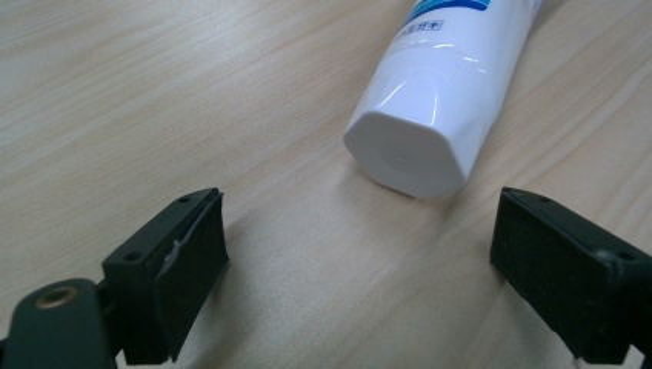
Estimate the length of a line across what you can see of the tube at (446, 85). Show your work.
True size ≈ 3.6 cm
Endpoints: (384, 56), (498, 110)
Size in pixels = √((498 − 384)² + (110 − 56)²) = 126 px
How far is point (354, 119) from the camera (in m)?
0.094
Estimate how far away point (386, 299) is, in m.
0.100
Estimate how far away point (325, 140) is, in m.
0.126
